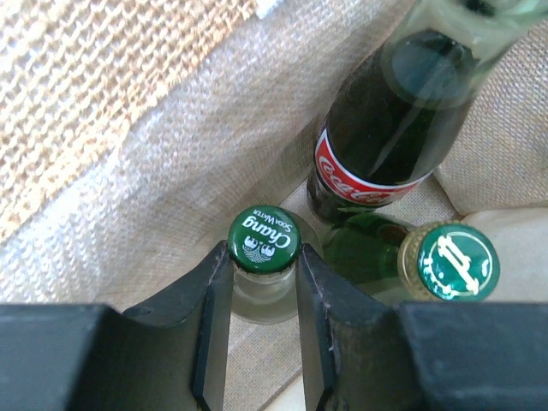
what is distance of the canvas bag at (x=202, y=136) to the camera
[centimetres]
9.5
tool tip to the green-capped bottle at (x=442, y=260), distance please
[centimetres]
7.3
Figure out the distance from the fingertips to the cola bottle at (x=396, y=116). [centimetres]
7.6
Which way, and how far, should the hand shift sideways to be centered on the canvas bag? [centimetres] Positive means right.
-1.7
